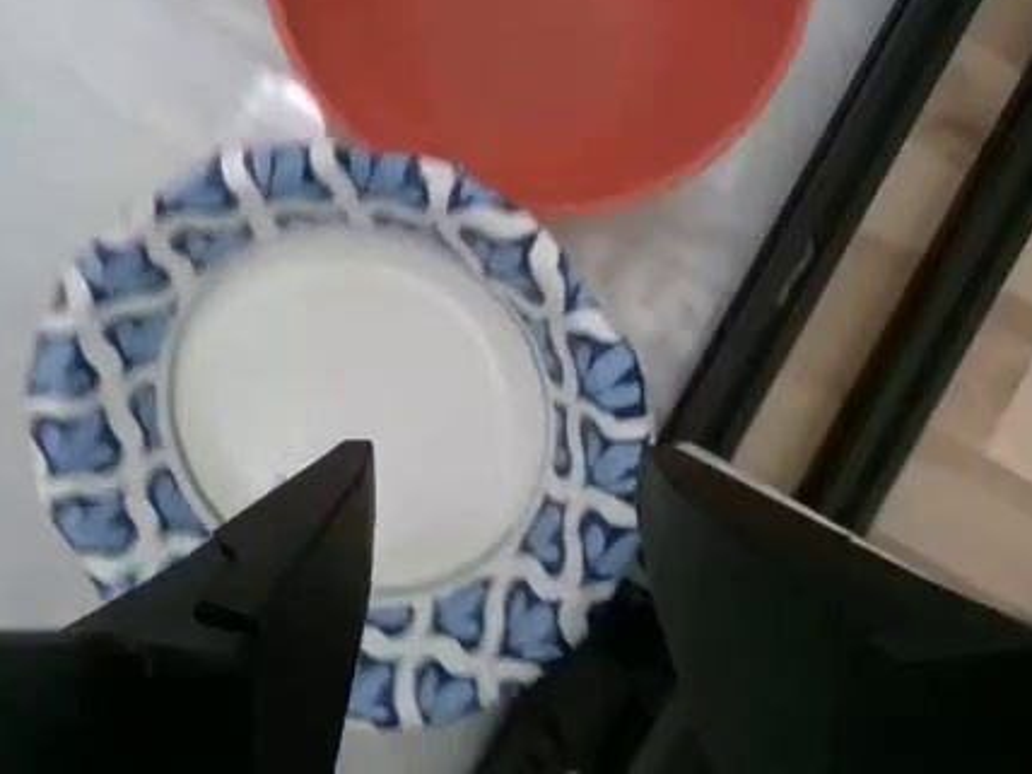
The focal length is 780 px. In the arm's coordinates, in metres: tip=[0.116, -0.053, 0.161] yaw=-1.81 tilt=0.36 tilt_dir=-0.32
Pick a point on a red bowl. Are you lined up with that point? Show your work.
Red bowl: pixel (536, 39)
Where the gripper would land: (444, 390)
Offset right in the picture ≈ 0.033 m
Offset up in the picture ≈ 0.126 m
Picture right, in the arm's axes = (cos(yaw), sin(yaw)) = (cos(-1.81), sin(-1.81)) = (-0.237, -0.972)
Picture up, in the arm's axes = (-sin(yaw), cos(yaw)) = (0.972, -0.237)
Move = offset right × picture right + offset up × picture up = 0.033 × (-0.237, -0.972) + 0.126 × (0.972, -0.237) = (0.115, -0.062) m
Goal = tip + move = (0.116, -0.053) + (0.115, -0.062) = (0.231, -0.115) m
Length of the move = √(0.115² + (-0.062)²) = 0.131 m
Lined up (within 0.02 m)? 0.131 ≥ 0.02, so no
